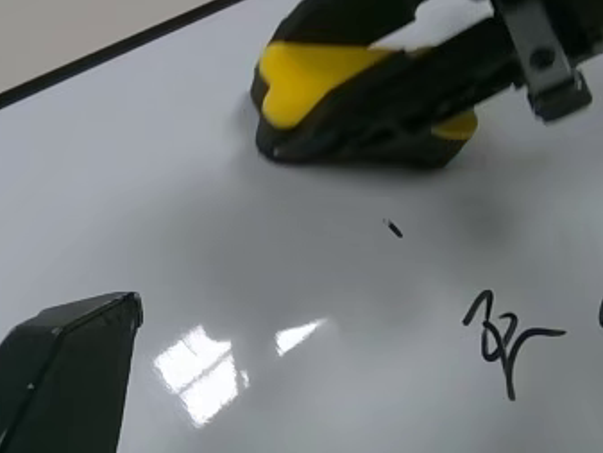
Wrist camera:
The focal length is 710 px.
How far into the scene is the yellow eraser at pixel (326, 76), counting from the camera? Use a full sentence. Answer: The camera is separated from the yellow eraser at pixel (326, 76) by 198 mm.
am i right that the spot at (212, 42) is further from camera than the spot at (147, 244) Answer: Yes.
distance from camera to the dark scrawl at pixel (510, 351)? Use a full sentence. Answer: The distance from the camera to the dark scrawl at pixel (510, 351) is 205 mm.
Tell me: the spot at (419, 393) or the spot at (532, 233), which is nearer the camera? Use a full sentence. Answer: Weighing the spot at (419, 393) against the spot at (532, 233) for camera distance, the nearer is the spot at (419, 393).
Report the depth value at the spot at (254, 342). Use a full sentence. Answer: Looking through the camera, the spot at (254, 342) is about 186 mm away.
